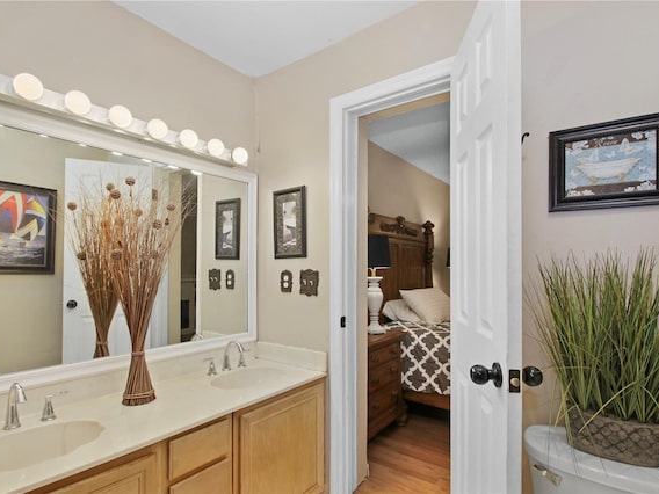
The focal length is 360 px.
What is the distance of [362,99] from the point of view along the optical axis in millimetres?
1894

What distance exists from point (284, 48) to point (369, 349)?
6.51 ft

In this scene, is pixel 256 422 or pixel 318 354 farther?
pixel 318 354

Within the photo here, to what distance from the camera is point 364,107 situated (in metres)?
1.92

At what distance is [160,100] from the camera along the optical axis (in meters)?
1.83

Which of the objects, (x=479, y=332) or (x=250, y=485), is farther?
(x=250, y=485)

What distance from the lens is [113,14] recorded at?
5.42ft

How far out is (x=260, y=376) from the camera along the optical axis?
2045mm

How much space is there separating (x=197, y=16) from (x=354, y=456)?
2443 mm

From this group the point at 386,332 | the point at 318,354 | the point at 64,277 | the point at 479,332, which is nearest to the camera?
the point at 479,332

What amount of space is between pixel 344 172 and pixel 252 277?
2.89ft

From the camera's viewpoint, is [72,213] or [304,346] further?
[304,346]

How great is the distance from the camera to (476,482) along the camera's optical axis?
126 centimetres

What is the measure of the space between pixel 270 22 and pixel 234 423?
190 cm

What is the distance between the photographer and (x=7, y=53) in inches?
53.3

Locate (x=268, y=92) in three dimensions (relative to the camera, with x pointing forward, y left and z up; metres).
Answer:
(2.30, 0.39, 0.98)

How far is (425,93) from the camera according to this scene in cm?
176

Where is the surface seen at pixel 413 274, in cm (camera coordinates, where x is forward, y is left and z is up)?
(439, -101, -33)

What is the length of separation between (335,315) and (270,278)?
521 mm

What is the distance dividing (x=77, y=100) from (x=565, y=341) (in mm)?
1962

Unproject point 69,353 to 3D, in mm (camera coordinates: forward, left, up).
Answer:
(1485, 1076, -438)

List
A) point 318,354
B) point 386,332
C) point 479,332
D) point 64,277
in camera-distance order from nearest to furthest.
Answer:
point 479,332, point 64,277, point 318,354, point 386,332

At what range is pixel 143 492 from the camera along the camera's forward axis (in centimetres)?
118
